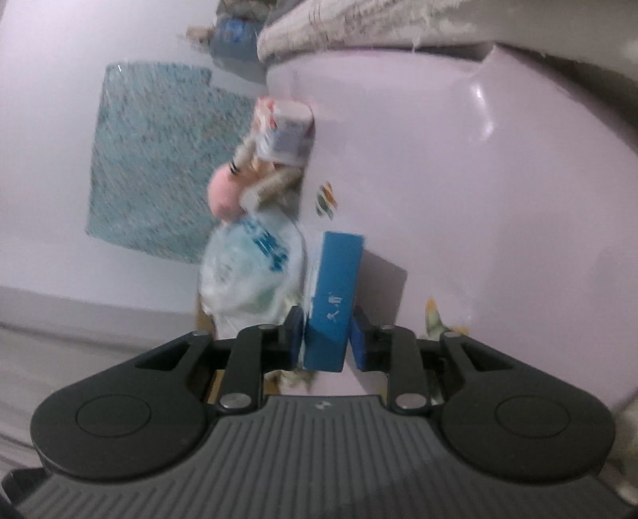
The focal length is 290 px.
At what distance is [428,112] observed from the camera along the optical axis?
0.15 m

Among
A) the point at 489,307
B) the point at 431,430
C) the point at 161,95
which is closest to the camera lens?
the point at 431,430

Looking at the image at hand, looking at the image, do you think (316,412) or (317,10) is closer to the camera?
(316,412)

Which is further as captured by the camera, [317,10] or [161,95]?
[161,95]

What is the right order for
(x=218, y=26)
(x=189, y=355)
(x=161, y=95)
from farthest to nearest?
(x=161, y=95) > (x=218, y=26) > (x=189, y=355)

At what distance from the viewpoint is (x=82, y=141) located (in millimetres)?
1459

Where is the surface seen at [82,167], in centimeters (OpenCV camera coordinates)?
(-171.6, -55.4, 154.2)

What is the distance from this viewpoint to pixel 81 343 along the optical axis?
145.0 cm

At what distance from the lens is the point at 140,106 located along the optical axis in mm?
1523

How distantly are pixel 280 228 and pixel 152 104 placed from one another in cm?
184.0

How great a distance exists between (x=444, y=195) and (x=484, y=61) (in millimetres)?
74

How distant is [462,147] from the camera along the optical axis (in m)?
0.13

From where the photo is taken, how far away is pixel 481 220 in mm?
113

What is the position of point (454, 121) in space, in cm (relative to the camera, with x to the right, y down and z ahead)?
(6.5, -6.2, 13.0)

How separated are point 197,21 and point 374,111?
1.92m

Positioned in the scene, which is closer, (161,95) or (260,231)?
(260,231)

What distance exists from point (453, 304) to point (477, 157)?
6.7 centimetres

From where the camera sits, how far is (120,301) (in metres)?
1.61

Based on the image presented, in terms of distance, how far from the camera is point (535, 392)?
0.167 ft

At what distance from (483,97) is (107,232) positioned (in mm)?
2445

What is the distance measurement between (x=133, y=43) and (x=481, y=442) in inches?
86.88

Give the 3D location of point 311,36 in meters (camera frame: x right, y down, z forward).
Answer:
(-0.017, -0.253, 0.297)

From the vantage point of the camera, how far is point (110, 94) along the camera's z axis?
1.39 m
